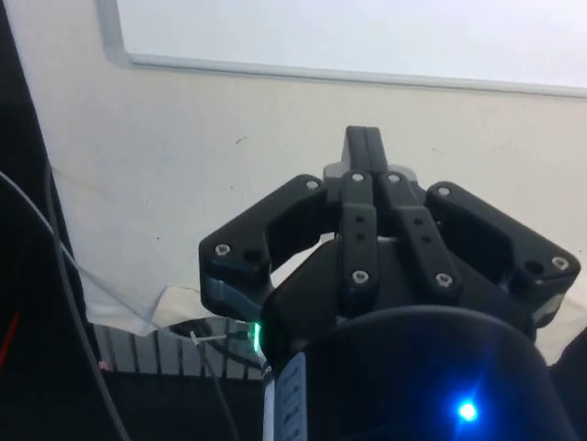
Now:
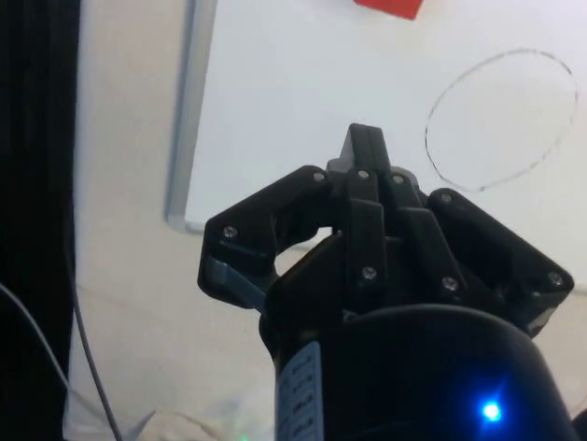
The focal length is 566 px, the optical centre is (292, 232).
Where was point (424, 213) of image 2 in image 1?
moved
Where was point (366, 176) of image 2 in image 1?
moved
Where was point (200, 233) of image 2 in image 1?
[147, 67]
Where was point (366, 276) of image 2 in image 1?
moved
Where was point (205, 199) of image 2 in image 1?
[140, 21]
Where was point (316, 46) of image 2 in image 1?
out of view
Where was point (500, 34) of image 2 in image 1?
out of view
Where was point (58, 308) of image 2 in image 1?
hidden
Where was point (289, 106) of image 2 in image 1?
out of view
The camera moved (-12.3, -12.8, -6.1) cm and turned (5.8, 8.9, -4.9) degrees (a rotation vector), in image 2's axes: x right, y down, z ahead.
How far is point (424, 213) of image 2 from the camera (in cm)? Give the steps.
Match in image 1: it moved, so can't triangulate
Depth ≈ 16.3 cm
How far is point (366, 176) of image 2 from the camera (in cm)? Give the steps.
Match in image 1: it moved, so can't triangulate
Depth ≈ 18.8 cm
